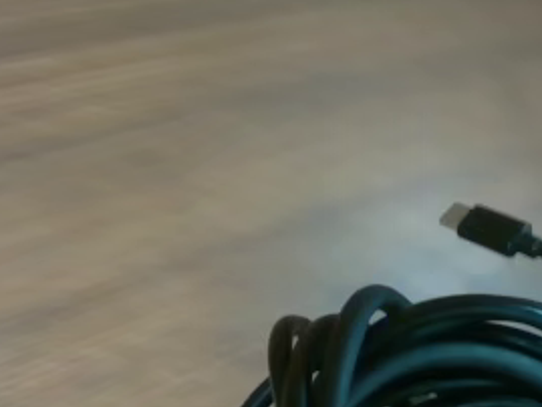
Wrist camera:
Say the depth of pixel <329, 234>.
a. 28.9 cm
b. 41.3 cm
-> a. 28.9 cm
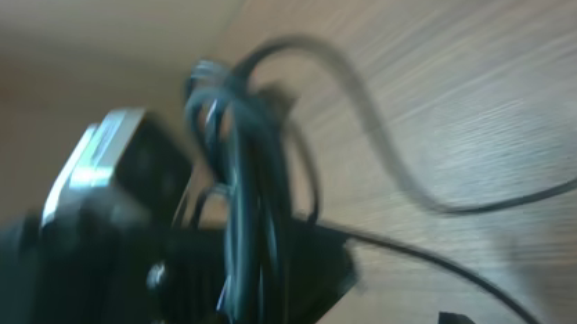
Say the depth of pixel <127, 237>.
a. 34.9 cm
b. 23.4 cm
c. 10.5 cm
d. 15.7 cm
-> d. 15.7 cm
